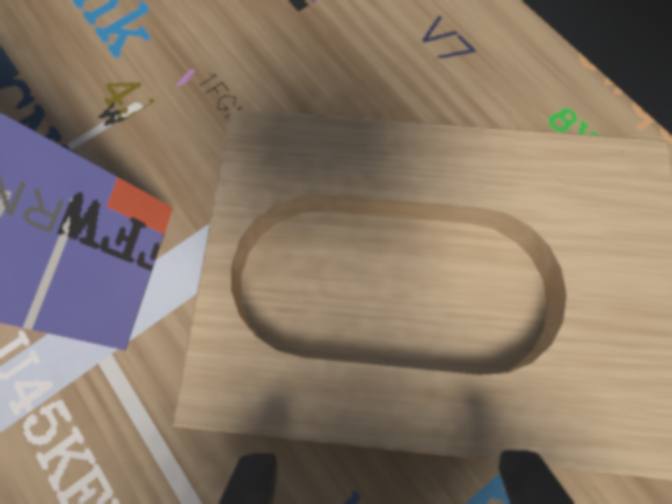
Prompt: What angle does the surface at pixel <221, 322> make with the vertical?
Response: 90 degrees

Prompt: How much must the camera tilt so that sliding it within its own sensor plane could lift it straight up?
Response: 73 degrees

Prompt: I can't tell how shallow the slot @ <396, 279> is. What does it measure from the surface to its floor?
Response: 0.4 inches

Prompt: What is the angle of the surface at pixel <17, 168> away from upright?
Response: 30 degrees

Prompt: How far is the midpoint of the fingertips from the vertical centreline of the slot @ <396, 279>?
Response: 1.4 inches

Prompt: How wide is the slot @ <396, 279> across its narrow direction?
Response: 1.5 inches

